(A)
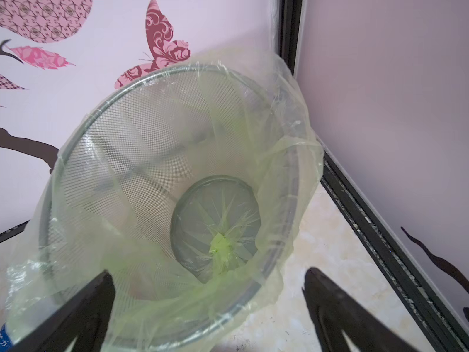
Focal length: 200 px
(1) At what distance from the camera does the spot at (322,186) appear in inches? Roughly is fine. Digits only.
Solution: 17
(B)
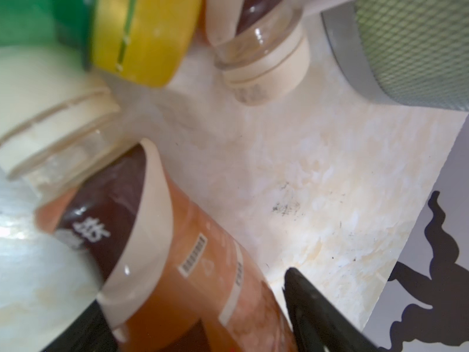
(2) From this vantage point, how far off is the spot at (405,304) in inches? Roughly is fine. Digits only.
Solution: 14
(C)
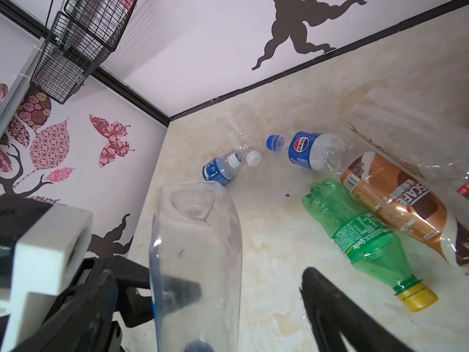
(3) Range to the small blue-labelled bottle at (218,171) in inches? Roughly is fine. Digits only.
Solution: 18
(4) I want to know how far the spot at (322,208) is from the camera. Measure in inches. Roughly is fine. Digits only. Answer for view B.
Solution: 7
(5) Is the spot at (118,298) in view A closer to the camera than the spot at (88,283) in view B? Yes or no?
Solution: no
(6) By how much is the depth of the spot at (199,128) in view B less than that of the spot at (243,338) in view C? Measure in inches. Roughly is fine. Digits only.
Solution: 10
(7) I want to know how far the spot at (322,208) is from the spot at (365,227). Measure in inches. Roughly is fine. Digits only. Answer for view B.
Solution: 3
